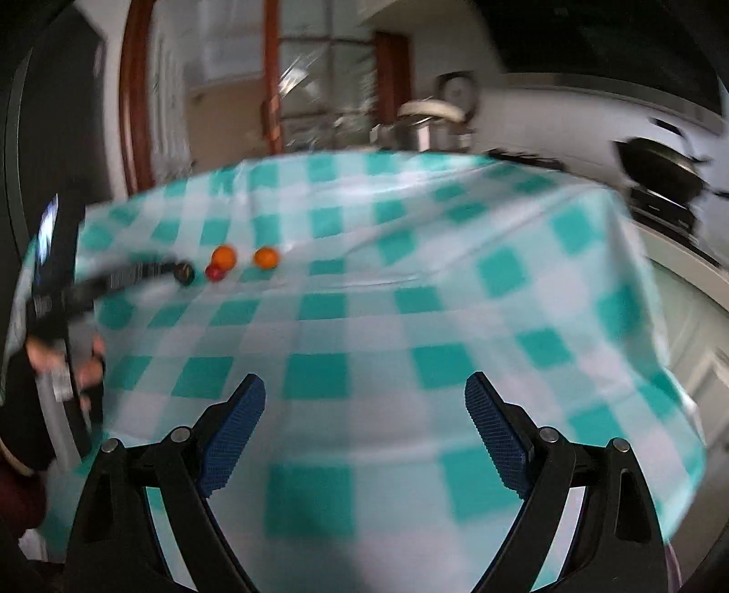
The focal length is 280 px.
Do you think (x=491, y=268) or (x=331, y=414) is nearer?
(x=331, y=414)

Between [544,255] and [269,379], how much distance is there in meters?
0.32

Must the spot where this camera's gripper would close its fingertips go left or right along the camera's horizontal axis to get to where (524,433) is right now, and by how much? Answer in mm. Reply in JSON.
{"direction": "right", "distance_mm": 47}

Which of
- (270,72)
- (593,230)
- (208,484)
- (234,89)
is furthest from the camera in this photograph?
(234,89)

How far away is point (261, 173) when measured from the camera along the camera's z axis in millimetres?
463

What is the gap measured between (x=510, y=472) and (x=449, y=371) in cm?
16.4

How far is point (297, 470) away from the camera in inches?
6.13

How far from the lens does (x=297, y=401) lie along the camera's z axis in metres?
0.21

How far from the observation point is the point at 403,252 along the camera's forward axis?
386 mm

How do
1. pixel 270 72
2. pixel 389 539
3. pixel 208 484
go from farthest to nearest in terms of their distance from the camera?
pixel 270 72 > pixel 389 539 > pixel 208 484

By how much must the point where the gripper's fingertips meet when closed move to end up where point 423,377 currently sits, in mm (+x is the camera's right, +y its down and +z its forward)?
(46, 25, 95)

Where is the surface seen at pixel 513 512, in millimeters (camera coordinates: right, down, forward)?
(90, 127, 117)

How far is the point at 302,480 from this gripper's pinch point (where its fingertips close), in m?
0.09

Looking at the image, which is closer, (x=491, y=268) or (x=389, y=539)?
(x=389, y=539)

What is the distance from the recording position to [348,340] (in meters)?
0.27

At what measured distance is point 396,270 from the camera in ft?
1.26

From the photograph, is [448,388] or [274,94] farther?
[274,94]

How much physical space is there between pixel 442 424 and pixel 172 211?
0.58 meters

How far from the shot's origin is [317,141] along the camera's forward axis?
4.921 ft

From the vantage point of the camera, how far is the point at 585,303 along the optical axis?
244 mm

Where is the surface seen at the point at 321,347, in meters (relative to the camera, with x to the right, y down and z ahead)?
(-0.042, 0.042, 0.262)

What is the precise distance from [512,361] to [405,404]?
4.41 inches

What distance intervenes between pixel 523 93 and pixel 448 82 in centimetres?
37.3

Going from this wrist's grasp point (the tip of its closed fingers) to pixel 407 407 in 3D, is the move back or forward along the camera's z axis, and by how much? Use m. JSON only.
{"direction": "forward", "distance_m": 0.070}

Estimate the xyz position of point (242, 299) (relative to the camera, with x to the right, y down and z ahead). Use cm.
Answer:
(-16.3, -0.5, 34.7)

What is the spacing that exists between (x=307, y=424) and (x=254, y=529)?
0.290 feet

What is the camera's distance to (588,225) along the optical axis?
247 millimetres
